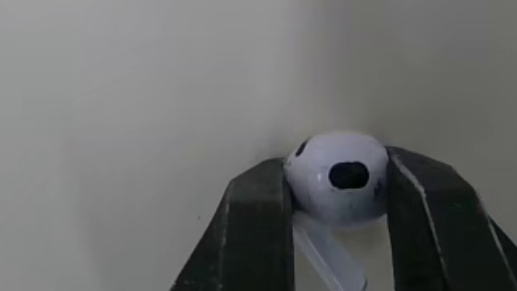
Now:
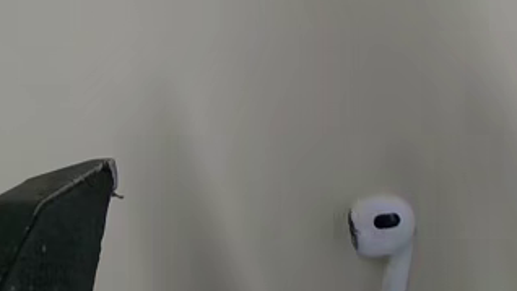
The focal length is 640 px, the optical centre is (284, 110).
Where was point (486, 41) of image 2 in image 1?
out of view
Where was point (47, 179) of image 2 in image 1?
on the gripper
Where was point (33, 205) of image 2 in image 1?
on the gripper
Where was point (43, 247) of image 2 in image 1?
on the gripper
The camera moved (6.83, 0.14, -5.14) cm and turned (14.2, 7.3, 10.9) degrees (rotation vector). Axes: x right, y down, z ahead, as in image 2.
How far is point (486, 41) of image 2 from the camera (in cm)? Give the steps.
In image 1: out of view, so can't triangulate
Depth ≈ 15.3 cm
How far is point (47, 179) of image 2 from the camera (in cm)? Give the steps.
In image 1: it moves with the camera, so can't triangulate
Depth ≈ 8.8 cm
